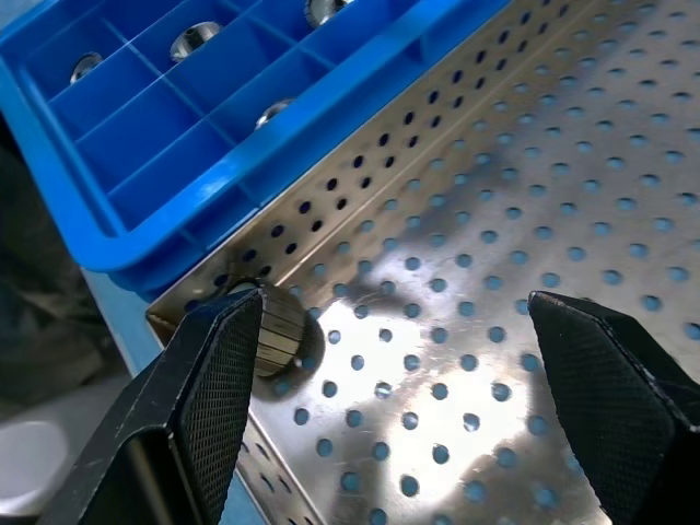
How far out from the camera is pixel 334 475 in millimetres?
151

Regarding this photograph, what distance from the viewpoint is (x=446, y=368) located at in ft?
0.519

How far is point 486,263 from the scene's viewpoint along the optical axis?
171 mm

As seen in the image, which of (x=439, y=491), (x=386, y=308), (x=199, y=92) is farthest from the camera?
(x=199, y=92)

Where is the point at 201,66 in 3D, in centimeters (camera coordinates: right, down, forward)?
(-7.3, -10.5, 22.0)

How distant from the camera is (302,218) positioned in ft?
0.575

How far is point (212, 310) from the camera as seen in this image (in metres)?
0.084

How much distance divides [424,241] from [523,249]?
39 millimetres

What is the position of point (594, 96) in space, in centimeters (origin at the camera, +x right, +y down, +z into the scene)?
(11.4, -7.8, 19.3)

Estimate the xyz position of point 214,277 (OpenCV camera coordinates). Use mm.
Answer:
(-49, 4, 163)

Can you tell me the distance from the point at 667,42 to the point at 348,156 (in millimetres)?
162

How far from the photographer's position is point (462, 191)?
0.614 feet

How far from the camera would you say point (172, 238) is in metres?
0.150

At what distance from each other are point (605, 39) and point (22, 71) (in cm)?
31.9

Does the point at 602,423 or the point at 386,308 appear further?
the point at 386,308

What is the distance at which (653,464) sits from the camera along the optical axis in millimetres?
61

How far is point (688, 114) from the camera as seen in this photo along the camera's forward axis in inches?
6.95

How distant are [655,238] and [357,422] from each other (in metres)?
0.131

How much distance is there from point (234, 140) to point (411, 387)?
0.449 ft

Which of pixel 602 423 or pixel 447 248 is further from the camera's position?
pixel 447 248

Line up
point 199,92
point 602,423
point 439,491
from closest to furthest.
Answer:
point 602,423, point 439,491, point 199,92

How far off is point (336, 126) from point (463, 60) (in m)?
0.067
